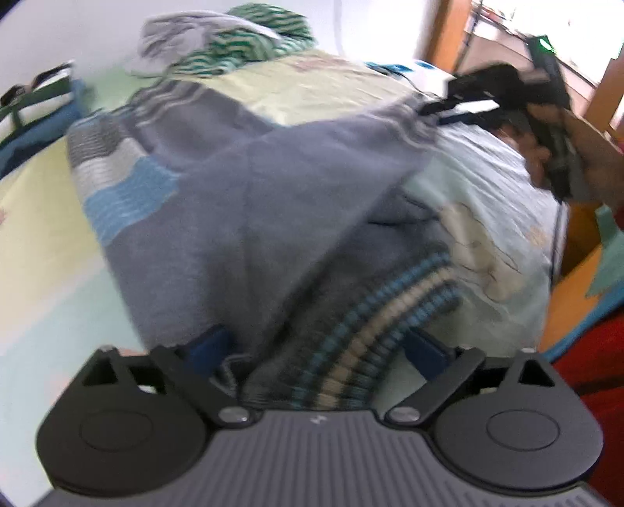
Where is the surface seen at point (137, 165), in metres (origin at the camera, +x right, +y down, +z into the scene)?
(-0.165, -0.085, 0.213)

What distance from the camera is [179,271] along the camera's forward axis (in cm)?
15.9

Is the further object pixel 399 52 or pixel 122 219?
pixel 399 52

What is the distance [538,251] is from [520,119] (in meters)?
0.135

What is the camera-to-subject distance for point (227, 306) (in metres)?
0.153

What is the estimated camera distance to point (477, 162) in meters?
0.307

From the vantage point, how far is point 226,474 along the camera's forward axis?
0.040 m

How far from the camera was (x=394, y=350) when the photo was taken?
14.5 cm

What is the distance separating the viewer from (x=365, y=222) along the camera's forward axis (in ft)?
0.685

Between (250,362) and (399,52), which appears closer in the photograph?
(250,362)

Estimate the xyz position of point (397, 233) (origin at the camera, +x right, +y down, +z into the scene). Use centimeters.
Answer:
(5.5, -1.9, 20.5)

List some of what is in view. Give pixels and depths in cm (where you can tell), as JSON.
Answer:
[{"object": "grey knitted sweater", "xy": [218, 202], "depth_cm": 19.0}, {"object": "striped ribbed hem", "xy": [351, 343], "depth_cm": 14.3}, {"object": "blanket-covered bed", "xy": [39, 218]}]

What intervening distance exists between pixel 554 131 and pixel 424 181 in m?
0.150

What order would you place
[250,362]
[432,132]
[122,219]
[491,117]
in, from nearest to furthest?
[250,362] → [122,219] → [491,117] → [432,132]

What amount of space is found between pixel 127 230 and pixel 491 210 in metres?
0.320

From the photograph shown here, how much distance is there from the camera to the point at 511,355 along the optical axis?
16.5 cm

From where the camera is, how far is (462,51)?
47.65 inches

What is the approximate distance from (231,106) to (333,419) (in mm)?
317
